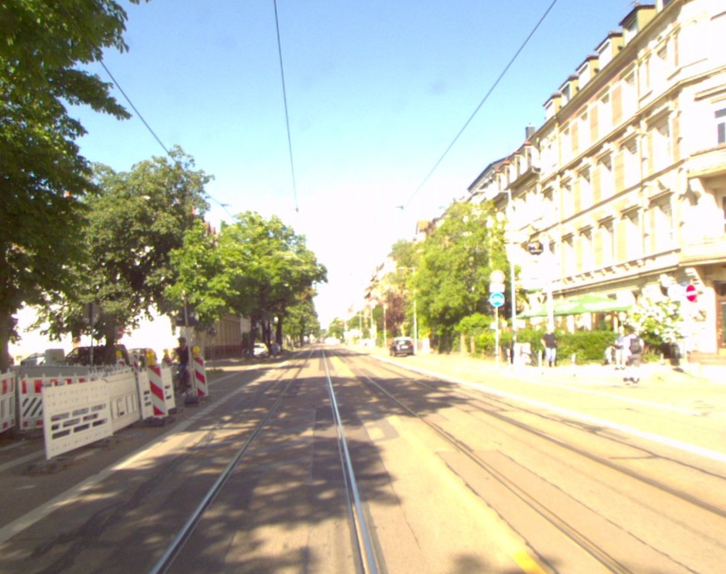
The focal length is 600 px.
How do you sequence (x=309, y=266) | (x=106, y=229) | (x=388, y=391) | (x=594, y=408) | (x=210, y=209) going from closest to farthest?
1. (x=594, y=408)
2. (x=388, y=391)
3. (x=106, y=229)
4. (x=210, y=209)
5. (x=309, y=266)

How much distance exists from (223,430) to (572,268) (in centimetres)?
3272

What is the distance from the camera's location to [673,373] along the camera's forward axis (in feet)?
80.6

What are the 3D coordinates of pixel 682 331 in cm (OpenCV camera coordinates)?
(1296, 191, 2533)

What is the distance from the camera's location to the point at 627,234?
32273 millimetres

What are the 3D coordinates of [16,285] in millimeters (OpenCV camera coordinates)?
(-6589, -20, 10961)

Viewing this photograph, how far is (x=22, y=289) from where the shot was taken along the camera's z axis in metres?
11.2

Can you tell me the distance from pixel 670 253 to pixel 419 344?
35851 millimetres

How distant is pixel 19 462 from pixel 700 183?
2634 centimetres

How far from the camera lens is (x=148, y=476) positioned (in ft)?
24.1

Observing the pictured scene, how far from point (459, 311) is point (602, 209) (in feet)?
40.7

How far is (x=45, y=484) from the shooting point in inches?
277

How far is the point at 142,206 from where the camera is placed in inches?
1281

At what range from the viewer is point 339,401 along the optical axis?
15.5 m

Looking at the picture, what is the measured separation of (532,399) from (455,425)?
5.47 meters

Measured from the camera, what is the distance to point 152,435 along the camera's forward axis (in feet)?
36.5

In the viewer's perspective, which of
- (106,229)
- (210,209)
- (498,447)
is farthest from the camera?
(210,209)

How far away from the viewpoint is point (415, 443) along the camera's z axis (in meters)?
9.44

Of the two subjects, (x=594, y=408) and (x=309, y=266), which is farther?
(x=309, y=266)

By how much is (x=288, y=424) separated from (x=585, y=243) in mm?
29868

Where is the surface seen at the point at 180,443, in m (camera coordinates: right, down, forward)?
(-3.16, 2.69, 9.88)

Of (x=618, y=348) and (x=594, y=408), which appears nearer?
(x=594, y=408)

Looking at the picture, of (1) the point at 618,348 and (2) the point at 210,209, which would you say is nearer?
(1) the point at 618,348
